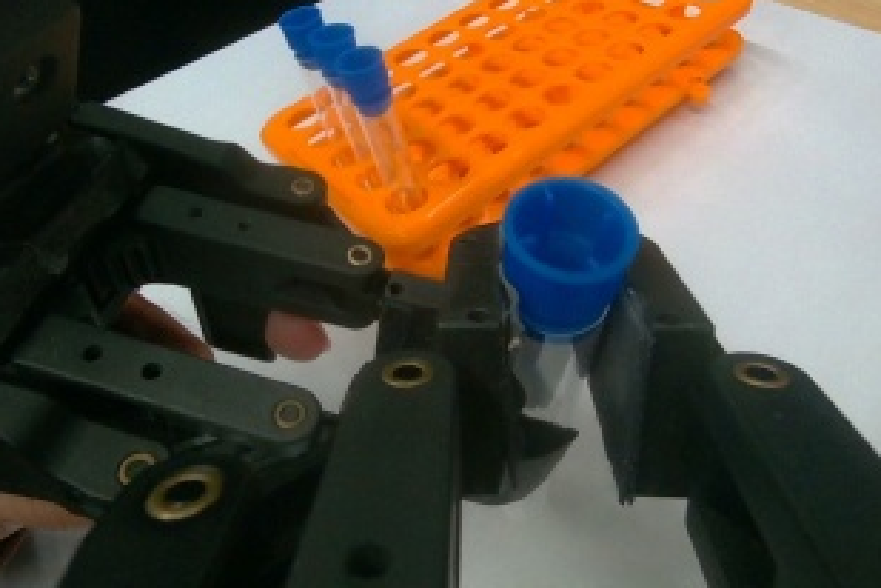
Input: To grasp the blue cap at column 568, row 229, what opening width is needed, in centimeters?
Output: 1.7 cm.
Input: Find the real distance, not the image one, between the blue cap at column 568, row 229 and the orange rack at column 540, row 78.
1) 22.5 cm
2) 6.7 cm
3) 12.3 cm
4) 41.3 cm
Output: 1
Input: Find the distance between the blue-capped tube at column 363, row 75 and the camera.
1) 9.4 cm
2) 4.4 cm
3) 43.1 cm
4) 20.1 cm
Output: 4
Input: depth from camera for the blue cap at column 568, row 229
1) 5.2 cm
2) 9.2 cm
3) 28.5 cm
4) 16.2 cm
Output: 2
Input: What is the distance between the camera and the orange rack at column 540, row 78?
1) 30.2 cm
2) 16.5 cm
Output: 1
